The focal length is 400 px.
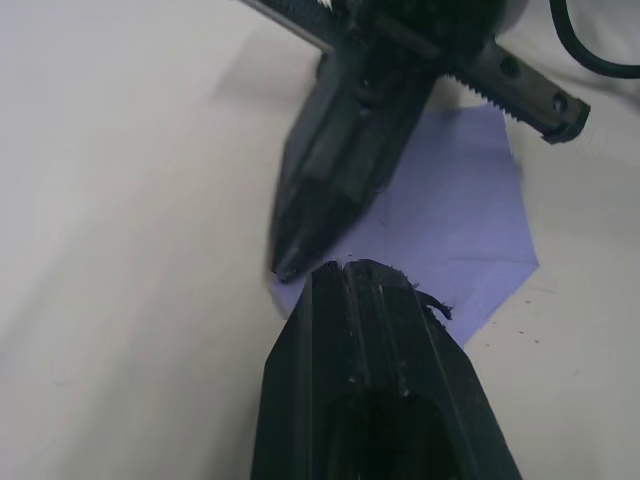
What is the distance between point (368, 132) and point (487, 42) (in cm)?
5.9

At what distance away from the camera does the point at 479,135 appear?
0.126 m

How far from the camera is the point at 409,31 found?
98 millimetres

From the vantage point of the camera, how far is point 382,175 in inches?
4.04

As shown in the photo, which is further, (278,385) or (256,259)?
(256,259)

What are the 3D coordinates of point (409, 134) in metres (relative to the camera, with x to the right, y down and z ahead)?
(0.024, -0.029, 0.108)

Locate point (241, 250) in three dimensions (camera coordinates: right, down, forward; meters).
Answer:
(-0.023, 0.003, 0.113)

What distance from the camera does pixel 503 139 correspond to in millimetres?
128

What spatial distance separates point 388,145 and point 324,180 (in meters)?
0.020

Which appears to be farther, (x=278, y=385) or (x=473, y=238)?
(x=473, y=238)

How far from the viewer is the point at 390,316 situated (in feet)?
0.219

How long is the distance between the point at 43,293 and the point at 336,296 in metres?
0.086

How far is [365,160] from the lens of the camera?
0.101 meters

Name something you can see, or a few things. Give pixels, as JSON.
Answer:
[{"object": "paper", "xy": [451, 209]}]

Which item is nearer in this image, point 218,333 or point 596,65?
point 218,333

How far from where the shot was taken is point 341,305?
6.9cm

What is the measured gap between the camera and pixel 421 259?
0.108 meters

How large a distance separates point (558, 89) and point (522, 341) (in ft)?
0.235
